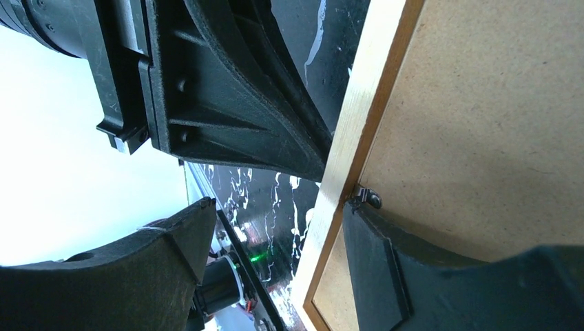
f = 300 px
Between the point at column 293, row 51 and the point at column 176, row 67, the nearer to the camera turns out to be the point at column 176, row 67.
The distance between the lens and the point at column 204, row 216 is thirteen centimetres.
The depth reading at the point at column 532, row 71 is eight centimetres.
